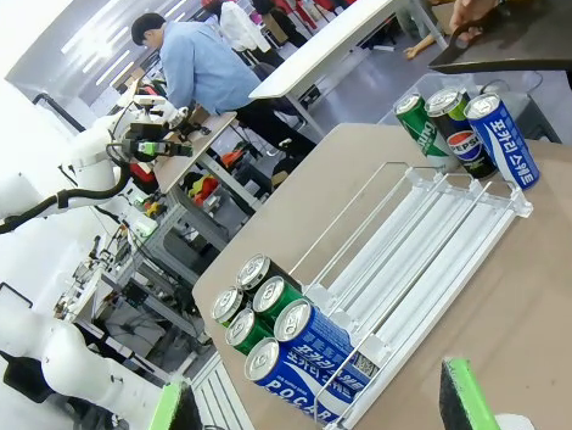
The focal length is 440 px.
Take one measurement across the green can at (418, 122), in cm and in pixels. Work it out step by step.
Actual size ~ 13.3 cm
Endpoints: (404, 97), (445, 171)
Size in the image = sqrt((445 - 404)**2 + (171 - 97)**2) = 85 px
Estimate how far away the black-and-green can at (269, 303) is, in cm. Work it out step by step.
Actual size ~ 5.3 cm
Endpoints: (257, 315), (290, 284)
Size in the image = sqrt((290 - 257)**2 + (315 - 284)**2) = 45 px
Depth = focal length * actual size / size in the image = 440 * 5.3 / 45 = 51.8 cm
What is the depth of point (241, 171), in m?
3.109
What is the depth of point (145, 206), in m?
2.496
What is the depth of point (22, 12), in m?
2.827
